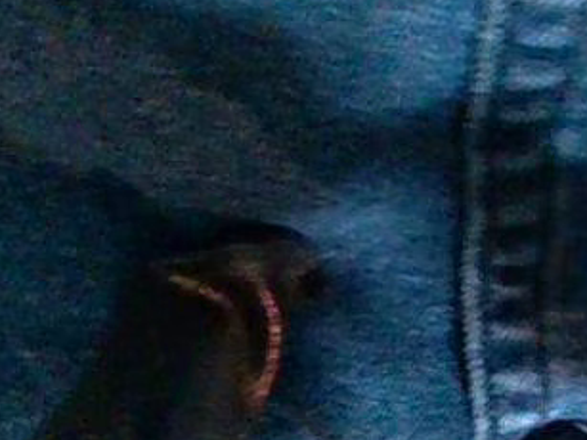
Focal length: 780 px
Q1. Let me know the depth of the spot at <25, 356>. I need it in cm. Format: JSON
A1. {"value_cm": 10.2}

Q2. What's the depth to the spot at <343, 234> (cm)? Format: JSON
A2. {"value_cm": 9.4}

Q3. need distance the spot at <396, 186> to the spot at <25, 356>
I need it in cm. Format: JSON
A3. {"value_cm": 5.1}

Q4. I want to know how far the spot at <461, 190> is from the camera. I need it in cm. Format: JSON
A4. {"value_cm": 8.9}

